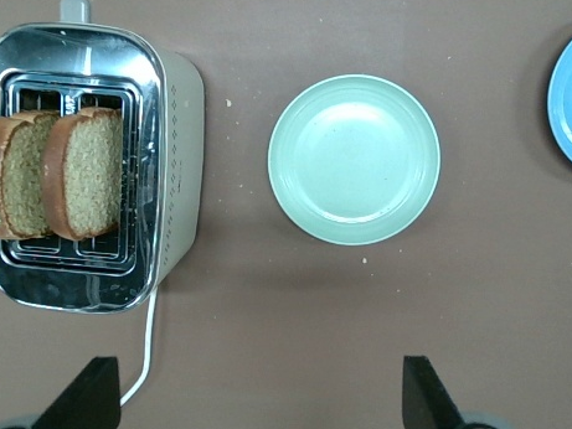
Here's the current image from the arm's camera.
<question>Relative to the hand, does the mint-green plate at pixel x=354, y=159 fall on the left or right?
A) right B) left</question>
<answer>A</answer>
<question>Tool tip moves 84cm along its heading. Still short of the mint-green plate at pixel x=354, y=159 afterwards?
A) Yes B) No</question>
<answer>B</answer>
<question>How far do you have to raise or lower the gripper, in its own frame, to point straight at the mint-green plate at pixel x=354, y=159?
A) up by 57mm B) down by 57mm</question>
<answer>A</answer>
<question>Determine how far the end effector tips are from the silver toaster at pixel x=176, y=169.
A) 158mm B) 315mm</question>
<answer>B</answer>
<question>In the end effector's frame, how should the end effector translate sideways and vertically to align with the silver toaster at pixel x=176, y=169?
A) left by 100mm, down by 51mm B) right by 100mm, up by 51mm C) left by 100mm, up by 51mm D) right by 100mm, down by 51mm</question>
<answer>C</answer>
